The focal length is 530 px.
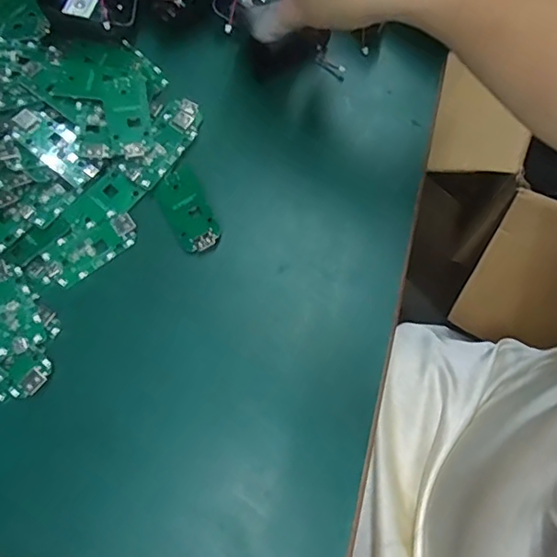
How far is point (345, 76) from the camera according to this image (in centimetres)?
40.8

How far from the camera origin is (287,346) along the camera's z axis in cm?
34.8

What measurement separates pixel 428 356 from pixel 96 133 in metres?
0.335

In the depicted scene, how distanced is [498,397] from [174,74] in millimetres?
377

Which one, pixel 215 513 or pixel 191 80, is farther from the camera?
pixel 191 80

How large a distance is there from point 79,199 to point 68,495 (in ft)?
0.628

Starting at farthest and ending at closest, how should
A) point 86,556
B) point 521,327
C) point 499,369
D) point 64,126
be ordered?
point 521,327 > point 499,369 > point 64,126 > point 86,556

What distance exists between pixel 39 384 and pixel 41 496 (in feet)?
0.214

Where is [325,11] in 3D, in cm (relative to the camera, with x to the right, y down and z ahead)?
(2.7, -15.0, 29.9)

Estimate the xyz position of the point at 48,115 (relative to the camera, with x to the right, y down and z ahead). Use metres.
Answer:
(-0.164, -0.116, 0.379)

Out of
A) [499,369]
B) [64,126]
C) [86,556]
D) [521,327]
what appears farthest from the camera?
[521,327]

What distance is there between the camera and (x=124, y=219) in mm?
365

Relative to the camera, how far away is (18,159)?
0.363m

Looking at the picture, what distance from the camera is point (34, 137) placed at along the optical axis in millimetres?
366

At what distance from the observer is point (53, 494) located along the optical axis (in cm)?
31.1

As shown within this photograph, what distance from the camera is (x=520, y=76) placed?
290 millimetres

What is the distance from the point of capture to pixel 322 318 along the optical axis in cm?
35.2

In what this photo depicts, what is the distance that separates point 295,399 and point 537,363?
274 mm

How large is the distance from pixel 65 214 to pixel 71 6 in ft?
0.568

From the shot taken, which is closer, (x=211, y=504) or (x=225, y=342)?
(x=211, y=504)

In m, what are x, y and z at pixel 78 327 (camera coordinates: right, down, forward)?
(-0.129, 0.032, 0.344)

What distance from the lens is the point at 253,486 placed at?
0.313 m

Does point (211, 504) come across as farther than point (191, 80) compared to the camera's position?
No
